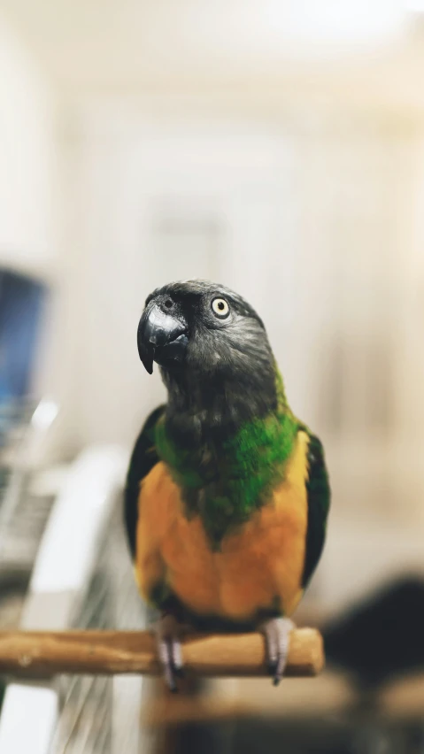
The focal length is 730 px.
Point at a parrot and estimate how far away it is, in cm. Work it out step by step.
Position in the image: (219, 478)
Edge pixels: (205, 283), (276, 683)
Size in pixels = √((276 − 205)² + (683 − 283)²) = 406 px
Actual size ≈ 15.5 cm
Distance = focal length × actual size ÷ size in pixels = 730 × 15.5 ÷ 406 = 27.9 cm
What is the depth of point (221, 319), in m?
0.243
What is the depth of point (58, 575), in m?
0.294
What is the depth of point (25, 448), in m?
0.374
